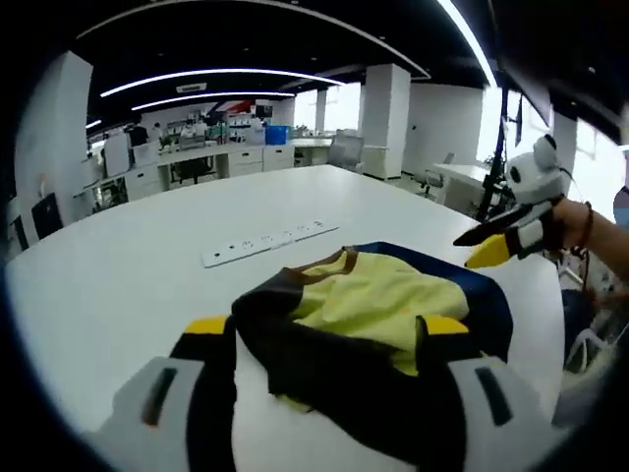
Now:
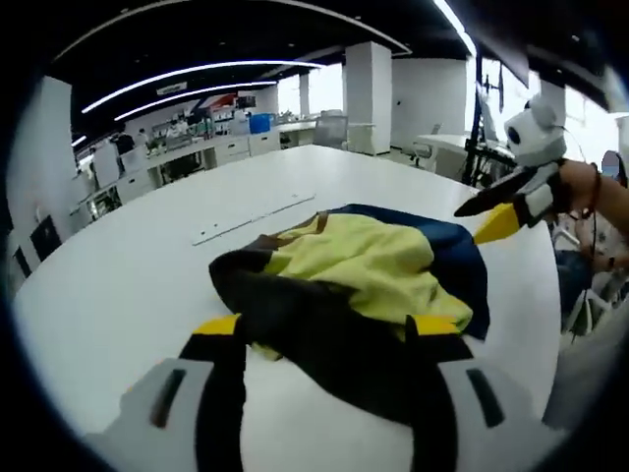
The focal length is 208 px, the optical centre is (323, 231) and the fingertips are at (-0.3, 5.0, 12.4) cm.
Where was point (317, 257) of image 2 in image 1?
[354, 306]
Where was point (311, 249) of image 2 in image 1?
[345, 293]
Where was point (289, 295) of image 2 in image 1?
[329, 352]
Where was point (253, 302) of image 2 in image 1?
[284, 354]
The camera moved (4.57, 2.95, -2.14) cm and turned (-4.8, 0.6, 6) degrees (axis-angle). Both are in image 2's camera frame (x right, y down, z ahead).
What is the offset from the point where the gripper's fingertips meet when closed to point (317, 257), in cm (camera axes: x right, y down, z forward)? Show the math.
Match in image 1: (354, 306)
Lens distortion: small
With the camera's turn undone = (354, 306) rotated by (4.8, -0.6, -6) degrees = (358, 283)
Parallax in x = 358 - 317 = 41 px
Pixels from centre = 358 - 323 = 35 px
Depth = (focal length · move right - pixels from centre · move ahead) / parallax = (208 · 4.57 - 35 · (-2.14)) / 41 = (950.56 - (-74.9)) / 41 = 1025.46 / 41 = 25.0 cm
Right of the camera = (x - centre x) · depth / focal length = (317 - 323) · 25.0 / 208 = -0.7 cm
Down from the camera = (y - centre y) · depth / focal length = (257 - 231) · 25.0 / 208 = 3.1 cm
Offset = (right, down, depth) - fingertips = (-0.7, 3.1, 25.0) - (-0.3, 5.0, 12.4) = (-0.4, -1.9, 12.6) cm
Is that point where the fingertips would close? no
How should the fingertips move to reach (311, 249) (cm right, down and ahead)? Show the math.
Match in image 1: (345, 293)
Lens distortion: small
With the camera's turn undone = (345, 293) rotated by (4.8, -0.6, -6) degrees = (348, 272)
Parallax in x = 348 - 311 = 37 px
Pixels from centre = 348 - 323 = 25 px
Depth = (focal length · move right - pixels from centre · move ahead) / parallax = (208 · 4.57 - 25 · (-2.14)) / 37 = (950.56 - (-53.5)) / 37 = 1004.06 / 37 = 27.1 cm
Right of the camera = (x - centre x) · depth / focal length = (311 - 323) · 27.1 / 208 = -1.6 cm
Down from the camera = (y - centre y) · depth / focal length = (249 - 231) · 27.1 / 208 = 2.3 cm
Offset = (right, down, depth) - fingertips = (-1.6, 2.3, 27.1) - (-0.3, 5.0, 12.4) = (-1.3, -2.7, 14.7) cm
Is that point where the fingertips would close? no
